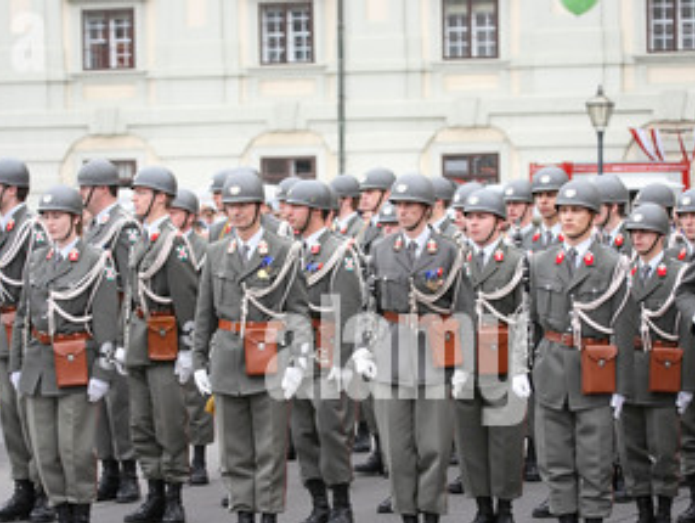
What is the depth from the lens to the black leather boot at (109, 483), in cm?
1373.4
